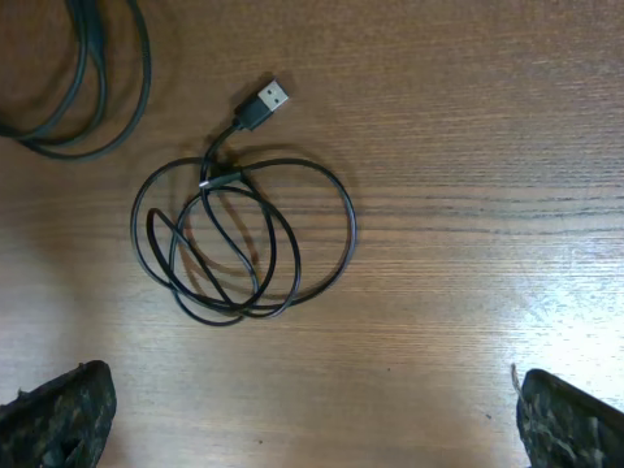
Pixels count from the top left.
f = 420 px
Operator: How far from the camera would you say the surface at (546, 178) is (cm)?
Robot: About 22.9cm
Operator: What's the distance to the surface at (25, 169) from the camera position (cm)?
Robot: About 28.5cm
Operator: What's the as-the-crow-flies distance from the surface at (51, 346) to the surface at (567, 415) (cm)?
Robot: About 38.2cm
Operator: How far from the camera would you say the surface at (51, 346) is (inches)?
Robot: About 13.8in
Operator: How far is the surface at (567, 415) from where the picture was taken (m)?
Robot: About 0.078m
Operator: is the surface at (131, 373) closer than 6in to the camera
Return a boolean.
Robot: False
